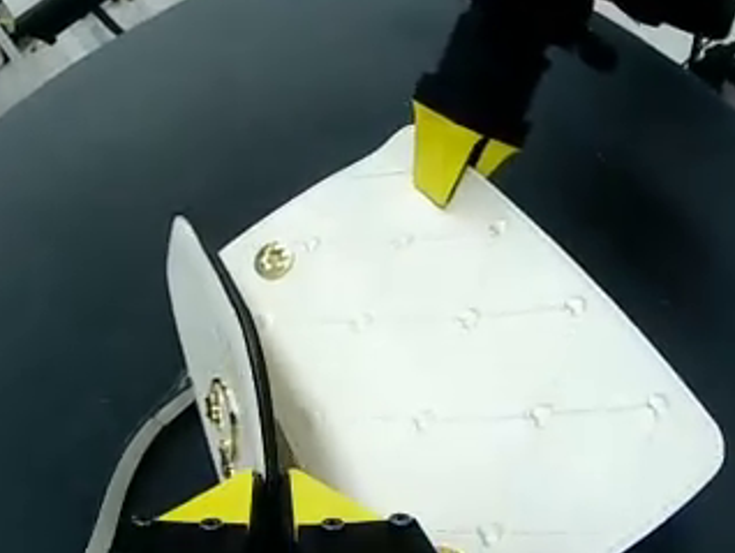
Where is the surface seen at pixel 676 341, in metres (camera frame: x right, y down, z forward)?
(0.157, 0.029, 0.209)

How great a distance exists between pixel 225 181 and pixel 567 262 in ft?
0.780

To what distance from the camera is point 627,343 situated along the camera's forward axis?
0.152 meters

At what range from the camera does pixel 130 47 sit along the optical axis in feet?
1.726

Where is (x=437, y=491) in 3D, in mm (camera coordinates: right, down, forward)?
(24, 66, 141)

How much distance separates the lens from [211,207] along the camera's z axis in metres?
0.314

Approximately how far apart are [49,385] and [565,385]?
287mm

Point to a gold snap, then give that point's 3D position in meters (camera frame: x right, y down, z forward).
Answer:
(271, 262), at (-0.041, -0.006, 0.209)

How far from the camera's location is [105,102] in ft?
1.477

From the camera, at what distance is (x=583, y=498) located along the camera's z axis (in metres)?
0.131

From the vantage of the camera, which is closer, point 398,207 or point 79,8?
point 398,207

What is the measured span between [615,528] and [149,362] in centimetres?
24.2

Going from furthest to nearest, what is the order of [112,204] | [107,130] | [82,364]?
[107,130] → [112,204] → [82,364]

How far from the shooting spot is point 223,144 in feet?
1.152

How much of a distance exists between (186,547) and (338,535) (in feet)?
0.095

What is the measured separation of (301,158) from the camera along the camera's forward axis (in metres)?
0.324

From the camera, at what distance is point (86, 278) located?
301 mm

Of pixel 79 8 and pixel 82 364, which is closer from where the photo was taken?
pixel 82 364
